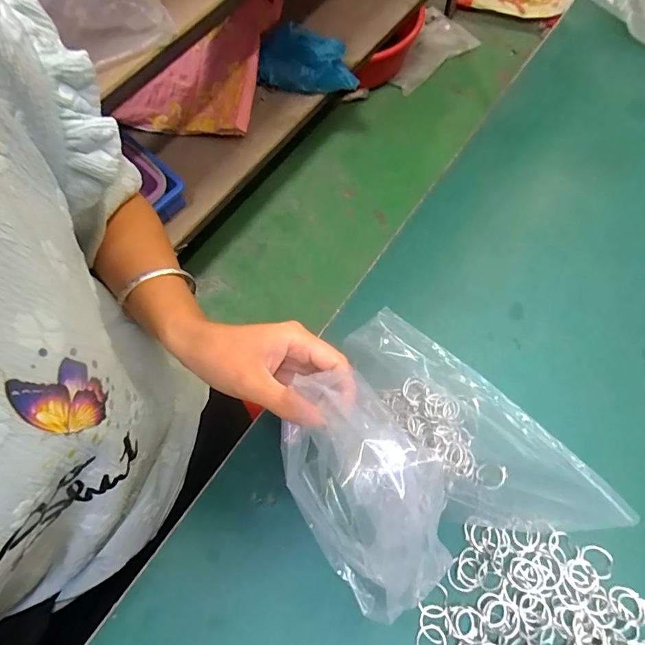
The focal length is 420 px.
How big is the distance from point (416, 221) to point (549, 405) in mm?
204

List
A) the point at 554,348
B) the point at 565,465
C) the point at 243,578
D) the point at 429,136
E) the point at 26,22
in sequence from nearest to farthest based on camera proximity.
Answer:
the point at 26,22 → the point at 565,465 → the point at 243,578 → the point at 554,348 → the point at 429,136

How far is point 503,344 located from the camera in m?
0.363

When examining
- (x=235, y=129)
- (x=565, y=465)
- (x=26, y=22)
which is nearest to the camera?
(x=26, y=22)

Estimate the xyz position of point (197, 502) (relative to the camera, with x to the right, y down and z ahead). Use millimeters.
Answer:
(-98, 141, 326)

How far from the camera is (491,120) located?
44.4 cm

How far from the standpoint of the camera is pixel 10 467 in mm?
193

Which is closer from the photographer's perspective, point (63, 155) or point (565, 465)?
point (63, 155)

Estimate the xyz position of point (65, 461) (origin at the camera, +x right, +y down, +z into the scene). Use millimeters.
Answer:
(-135, 73, 218)

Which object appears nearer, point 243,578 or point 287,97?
point 243,578

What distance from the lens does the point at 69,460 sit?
22.2cm

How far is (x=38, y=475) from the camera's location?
8.07 inches

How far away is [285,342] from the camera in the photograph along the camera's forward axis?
0.908 ft

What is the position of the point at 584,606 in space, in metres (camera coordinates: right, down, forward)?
(0.182, 0.197, 0.289)

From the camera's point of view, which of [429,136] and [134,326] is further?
[429,136]

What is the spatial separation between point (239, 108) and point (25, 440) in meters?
1.035

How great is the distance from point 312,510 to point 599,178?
1.379 feet

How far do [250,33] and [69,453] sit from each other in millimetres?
1253

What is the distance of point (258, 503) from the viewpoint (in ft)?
1.058

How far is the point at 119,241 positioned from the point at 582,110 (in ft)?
1.626

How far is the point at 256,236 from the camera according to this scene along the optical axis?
1240mm

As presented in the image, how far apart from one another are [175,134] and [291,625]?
113.8cm

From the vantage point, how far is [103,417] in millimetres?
235
